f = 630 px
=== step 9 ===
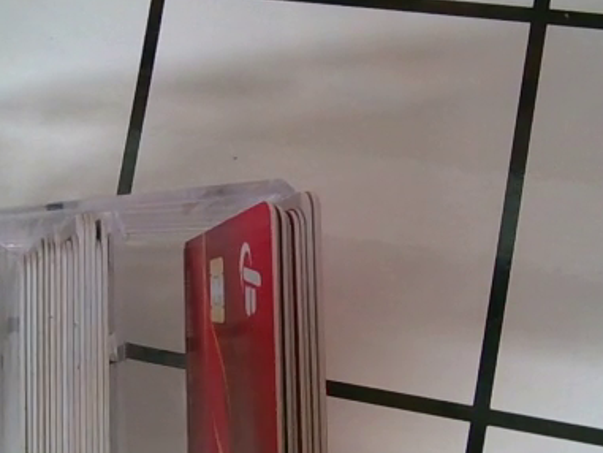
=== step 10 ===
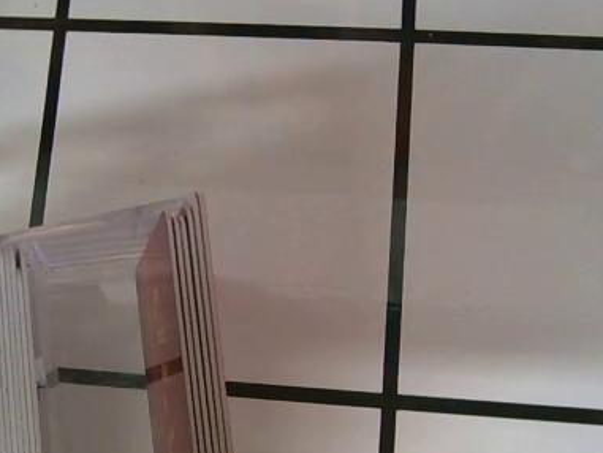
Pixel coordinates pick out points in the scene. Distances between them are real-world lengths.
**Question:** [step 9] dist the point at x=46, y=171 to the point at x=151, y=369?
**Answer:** 2.4in

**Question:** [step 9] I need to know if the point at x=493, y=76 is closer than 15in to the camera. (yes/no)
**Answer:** yes

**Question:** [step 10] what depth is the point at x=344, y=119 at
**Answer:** 6.9in

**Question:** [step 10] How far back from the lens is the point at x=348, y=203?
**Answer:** 6.7in

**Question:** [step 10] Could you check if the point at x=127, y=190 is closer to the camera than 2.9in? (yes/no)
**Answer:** no

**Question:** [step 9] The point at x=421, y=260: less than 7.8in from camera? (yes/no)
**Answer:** yes

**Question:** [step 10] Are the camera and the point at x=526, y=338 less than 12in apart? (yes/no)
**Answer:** yes

